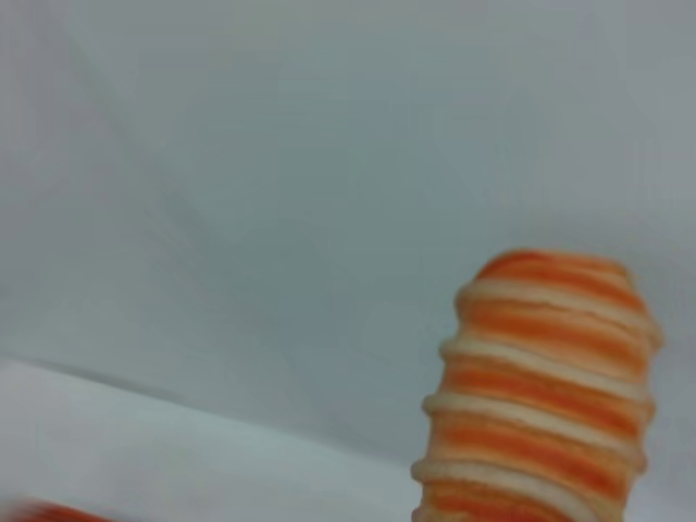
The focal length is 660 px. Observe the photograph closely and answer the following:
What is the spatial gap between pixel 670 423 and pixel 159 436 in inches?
16.29

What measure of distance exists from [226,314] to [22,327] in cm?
27.4

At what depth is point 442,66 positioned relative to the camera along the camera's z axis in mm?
264

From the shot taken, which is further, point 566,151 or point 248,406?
point 248,406

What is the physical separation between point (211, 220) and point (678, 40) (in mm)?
280

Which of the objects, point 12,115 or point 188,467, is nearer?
point 12,115

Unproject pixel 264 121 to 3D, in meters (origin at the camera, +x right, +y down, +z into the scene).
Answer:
(-0.045, -0.071, 0.331)

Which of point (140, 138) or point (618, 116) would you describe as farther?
point (140, 138)

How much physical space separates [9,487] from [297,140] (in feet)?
1.515

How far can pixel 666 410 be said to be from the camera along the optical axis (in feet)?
1.138

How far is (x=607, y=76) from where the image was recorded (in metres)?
0.227

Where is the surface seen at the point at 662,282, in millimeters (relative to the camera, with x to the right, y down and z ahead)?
(138, 9, 298)

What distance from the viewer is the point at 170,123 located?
0.363 meters

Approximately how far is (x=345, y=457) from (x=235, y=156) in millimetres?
250

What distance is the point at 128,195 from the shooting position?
16.81 inches

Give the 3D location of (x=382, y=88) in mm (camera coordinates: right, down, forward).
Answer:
(12, -75, 285)

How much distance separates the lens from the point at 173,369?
1.832 ft

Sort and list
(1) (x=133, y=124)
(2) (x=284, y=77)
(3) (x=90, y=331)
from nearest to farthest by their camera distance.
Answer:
(2) (x=284, y=77)
(1) (x=133, y=124)
(3) (x=90, y=331)

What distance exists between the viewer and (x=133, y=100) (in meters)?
0.364

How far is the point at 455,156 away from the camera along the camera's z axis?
0.962ft

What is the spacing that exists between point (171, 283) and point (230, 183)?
0.428 ft

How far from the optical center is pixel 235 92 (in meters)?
0.326

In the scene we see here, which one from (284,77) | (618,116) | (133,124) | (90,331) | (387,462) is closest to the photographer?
(618,116)
